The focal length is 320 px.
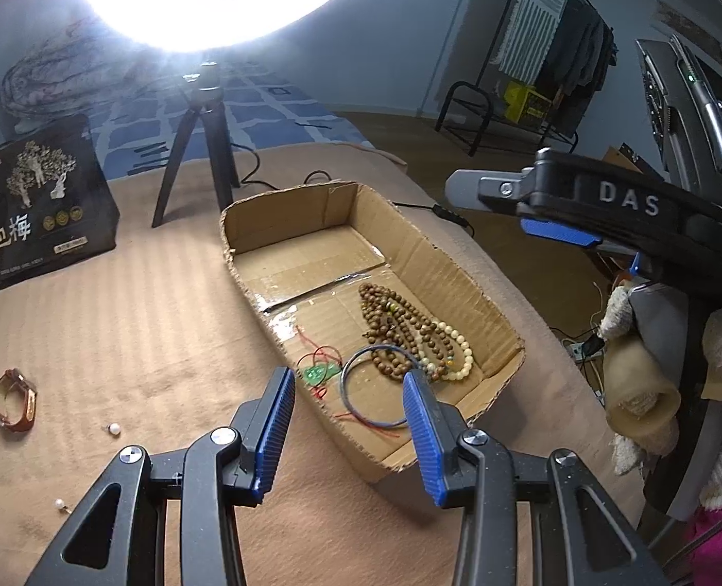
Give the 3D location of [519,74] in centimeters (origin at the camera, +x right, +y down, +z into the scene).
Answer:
(98.9, -133.5, 142.6)

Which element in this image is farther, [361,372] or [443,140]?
[443,140]

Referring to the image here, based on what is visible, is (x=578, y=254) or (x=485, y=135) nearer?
(x=578, y=254)

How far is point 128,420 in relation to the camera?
0.184m

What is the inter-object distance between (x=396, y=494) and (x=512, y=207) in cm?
21.0

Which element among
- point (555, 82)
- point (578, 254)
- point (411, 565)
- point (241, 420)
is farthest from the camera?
point (555, 82)

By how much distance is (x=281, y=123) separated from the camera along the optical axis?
1.966 ft

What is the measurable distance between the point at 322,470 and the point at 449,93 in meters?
1.980

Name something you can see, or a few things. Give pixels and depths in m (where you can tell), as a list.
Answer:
- tripod (216, 146): 0.265 m
- tan blanket (139, 331): 0.233 m
- blue bangle (372, 388)

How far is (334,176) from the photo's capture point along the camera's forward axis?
46.4 cm

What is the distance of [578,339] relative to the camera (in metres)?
0.864

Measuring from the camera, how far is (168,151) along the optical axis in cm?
45.2

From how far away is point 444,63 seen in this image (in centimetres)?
163.3

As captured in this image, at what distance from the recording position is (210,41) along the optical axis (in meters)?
0.185

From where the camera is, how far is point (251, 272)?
29.8 cm

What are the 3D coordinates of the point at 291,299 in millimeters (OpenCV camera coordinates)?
(-64, 6, 290)

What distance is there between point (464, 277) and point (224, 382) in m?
0.230

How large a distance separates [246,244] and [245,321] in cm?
8.7
